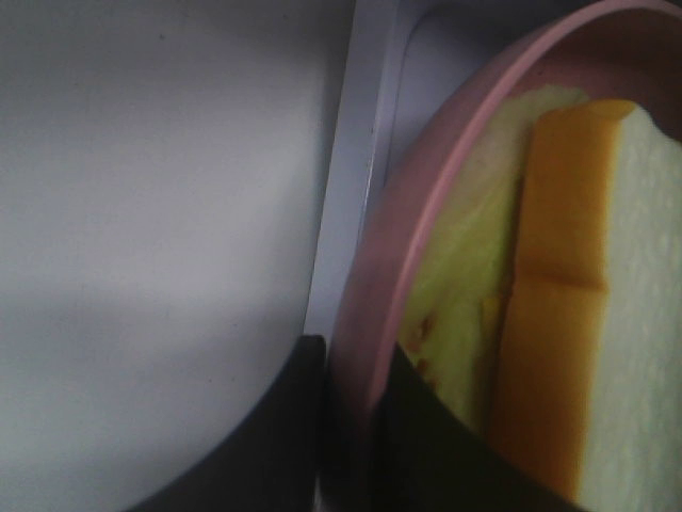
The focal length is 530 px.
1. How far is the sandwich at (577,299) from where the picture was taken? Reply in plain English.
The distance from the camera to the sandwich at (577,299) comes out to 0.102 m.
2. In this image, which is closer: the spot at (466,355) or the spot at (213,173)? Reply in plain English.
Comparing how far the spot at (466,355) and the spot at (213,173) are from the camera, the nearer is the spot at (466,355).
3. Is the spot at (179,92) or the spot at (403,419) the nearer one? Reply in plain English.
Of the two, the spot at (179,92) and the spot at (403,419), the one nearest the camera is the spot at (403,419).
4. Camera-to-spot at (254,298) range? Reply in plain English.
The image puts the spot at (254,298) at a depth of 0.229 m.
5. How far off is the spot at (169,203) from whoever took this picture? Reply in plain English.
The distance from the camera to the spot at (169,203) is 0.209 m.
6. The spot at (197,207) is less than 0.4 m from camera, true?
yep
